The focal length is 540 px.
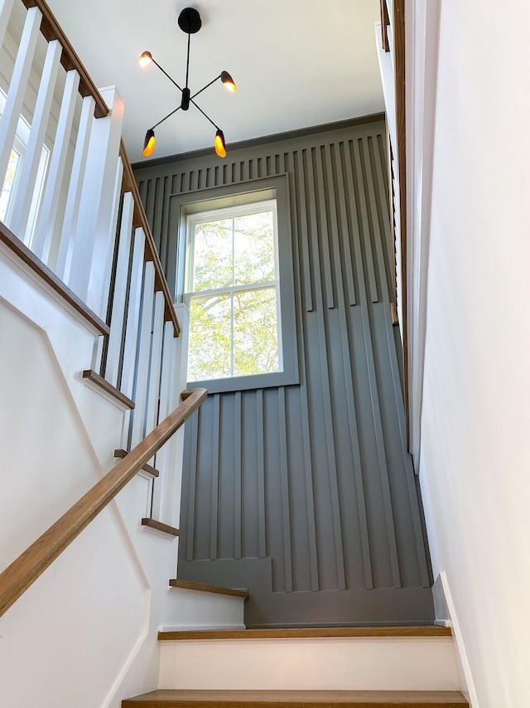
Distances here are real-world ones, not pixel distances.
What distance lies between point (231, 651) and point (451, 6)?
192 cm

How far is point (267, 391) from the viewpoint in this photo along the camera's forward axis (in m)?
3.62

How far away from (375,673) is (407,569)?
4.23 ft

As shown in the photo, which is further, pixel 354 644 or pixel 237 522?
pixel 237 522

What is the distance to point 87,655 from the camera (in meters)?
1.47

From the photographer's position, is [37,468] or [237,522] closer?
[37,468]

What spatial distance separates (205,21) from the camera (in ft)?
11.7

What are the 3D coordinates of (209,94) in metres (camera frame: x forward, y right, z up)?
(4.07, -0.42, 1.97)

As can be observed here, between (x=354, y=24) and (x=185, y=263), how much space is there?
207 centimetres

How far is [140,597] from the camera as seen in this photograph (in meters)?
1.82

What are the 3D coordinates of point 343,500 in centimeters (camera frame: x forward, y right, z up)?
(321, 47, -87)

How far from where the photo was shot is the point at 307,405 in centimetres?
350

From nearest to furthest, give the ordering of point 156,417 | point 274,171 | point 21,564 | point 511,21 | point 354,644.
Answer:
point 511,21 < point 21,564 < point 354,644 < point 156,417 < point 274,171

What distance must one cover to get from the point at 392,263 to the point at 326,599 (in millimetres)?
2123

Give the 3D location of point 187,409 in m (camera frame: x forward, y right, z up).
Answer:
(2.13, -0.31, -0.22)

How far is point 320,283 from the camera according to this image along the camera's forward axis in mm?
3863

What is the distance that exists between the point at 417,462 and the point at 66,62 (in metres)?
2.44

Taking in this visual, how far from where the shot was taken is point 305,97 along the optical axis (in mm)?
4133

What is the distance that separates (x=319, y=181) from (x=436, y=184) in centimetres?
335

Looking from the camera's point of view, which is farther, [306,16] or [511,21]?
[306,16]

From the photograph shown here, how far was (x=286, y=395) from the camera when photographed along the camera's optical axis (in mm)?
3574

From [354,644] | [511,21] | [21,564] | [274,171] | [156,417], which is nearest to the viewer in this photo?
[511,21]

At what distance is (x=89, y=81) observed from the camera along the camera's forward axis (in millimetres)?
1907
